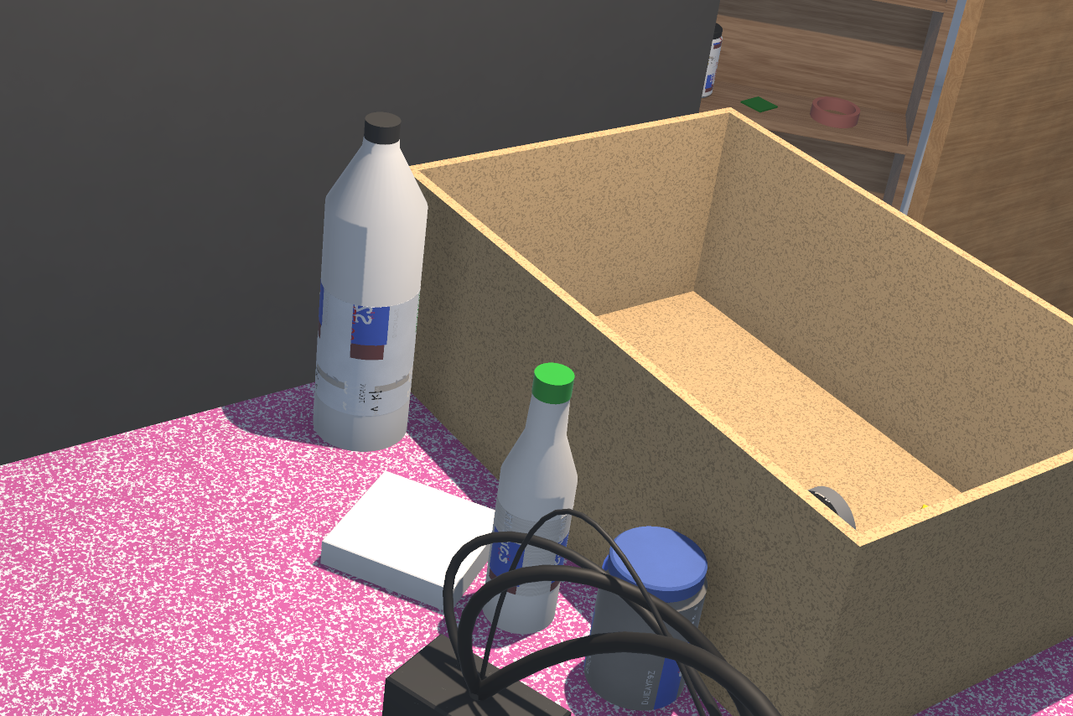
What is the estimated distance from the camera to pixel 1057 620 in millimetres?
1311

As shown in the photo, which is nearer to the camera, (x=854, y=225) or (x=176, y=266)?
(x=854, y=225)

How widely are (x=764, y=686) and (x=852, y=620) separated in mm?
109

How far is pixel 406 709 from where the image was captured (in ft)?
3.724

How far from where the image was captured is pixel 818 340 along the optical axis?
1.616 meters

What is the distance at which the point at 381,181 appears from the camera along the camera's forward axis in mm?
1318

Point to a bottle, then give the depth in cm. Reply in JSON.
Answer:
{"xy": [370, 294], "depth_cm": 135.5}

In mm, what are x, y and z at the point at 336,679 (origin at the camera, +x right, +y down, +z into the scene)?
(-152, 244, 1199)

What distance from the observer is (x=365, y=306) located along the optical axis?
1.361 meters

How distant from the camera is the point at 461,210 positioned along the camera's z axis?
139.0cm

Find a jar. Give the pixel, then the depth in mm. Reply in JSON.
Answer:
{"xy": [666, 578], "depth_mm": 1151}

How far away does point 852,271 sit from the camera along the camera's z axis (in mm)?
1553

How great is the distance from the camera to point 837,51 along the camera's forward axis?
308.6cm

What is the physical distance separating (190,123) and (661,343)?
1.790ft

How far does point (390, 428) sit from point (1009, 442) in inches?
22.22

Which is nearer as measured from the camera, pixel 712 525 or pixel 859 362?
pixel 712 525

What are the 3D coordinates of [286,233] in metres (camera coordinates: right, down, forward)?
(-0.286, -0.142, 1.804)

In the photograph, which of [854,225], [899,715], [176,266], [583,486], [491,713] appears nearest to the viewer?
[491,713]

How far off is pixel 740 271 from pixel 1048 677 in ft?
1.857
